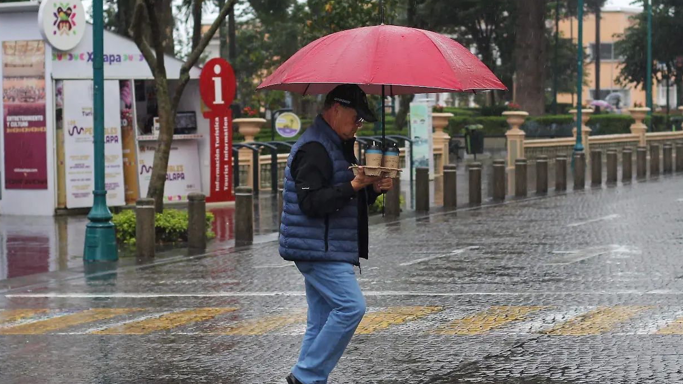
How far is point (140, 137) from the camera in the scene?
23.6 metres

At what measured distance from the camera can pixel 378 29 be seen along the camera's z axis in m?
6.90

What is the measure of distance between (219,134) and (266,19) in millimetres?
23596

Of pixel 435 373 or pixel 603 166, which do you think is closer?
pixel 435 373

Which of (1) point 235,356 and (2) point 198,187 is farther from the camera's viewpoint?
(2) point 198,187

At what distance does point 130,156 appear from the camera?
23.5m

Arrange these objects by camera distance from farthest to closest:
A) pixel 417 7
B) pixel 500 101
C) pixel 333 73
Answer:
pixel 500 101, pixel 417 7, pixel 333 73

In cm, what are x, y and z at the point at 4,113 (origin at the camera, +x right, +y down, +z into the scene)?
(-578, -135, 2230)

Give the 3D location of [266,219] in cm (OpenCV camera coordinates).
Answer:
(-121, 45, 2103)

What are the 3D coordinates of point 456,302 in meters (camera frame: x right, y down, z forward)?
(1.01, 0.97, 11.39)

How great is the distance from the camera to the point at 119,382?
8077mm

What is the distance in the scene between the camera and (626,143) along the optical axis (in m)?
38.3

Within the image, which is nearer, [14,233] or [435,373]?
[435,373]

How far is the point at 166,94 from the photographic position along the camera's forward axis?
18220 mm

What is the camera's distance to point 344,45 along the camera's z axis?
6880 mm

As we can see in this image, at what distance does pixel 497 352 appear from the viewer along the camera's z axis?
8744 millimetres

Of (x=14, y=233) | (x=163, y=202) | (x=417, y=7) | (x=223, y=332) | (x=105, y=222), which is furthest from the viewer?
(x=417, y=7)

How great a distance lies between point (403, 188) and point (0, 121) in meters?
9.20

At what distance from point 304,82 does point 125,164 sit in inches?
681

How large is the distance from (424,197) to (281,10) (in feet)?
74.2

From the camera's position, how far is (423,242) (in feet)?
56.2

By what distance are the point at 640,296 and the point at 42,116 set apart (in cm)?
1326

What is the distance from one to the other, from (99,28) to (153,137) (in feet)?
25.3
